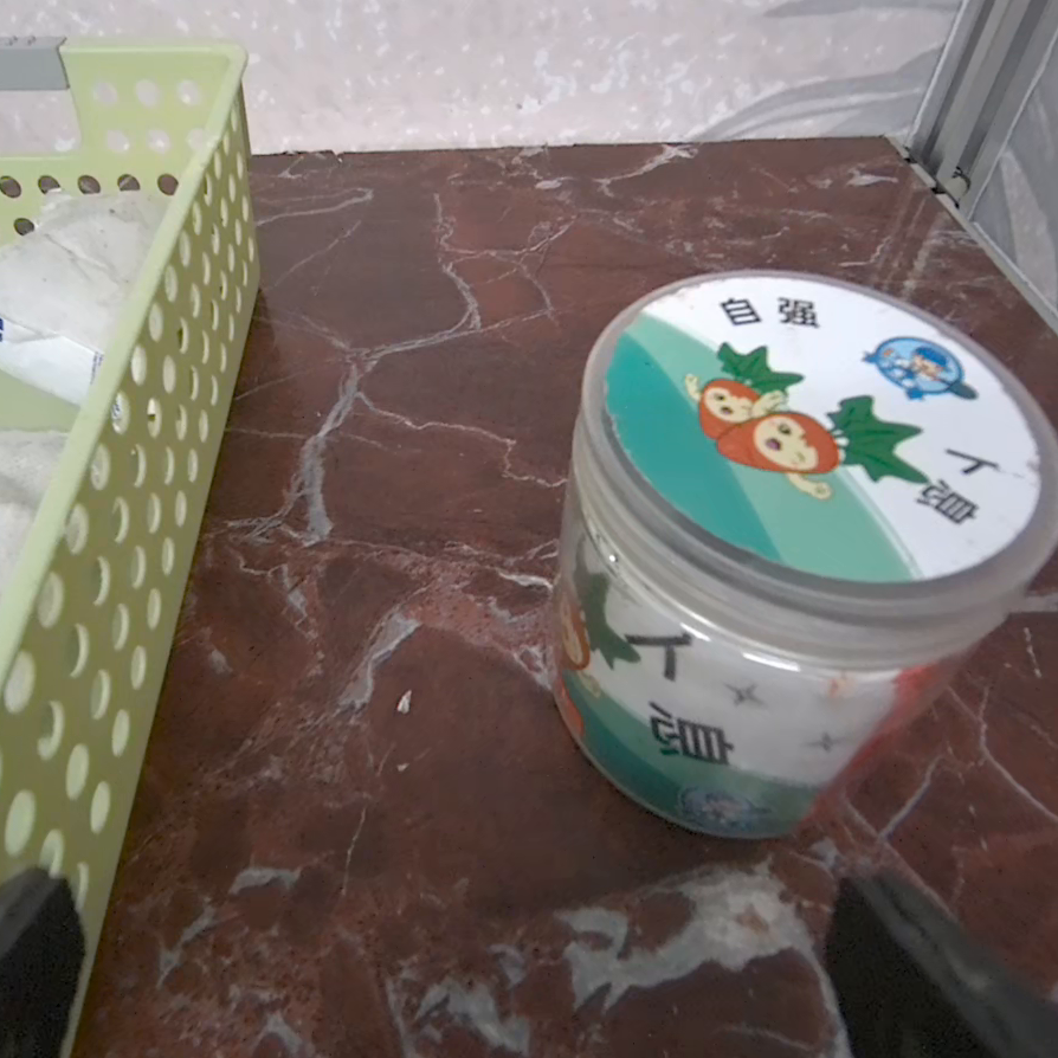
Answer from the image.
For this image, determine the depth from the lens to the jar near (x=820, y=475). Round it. About 0.14 m from the camera.
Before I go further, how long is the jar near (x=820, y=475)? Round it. Somewhere around 0.11 m.
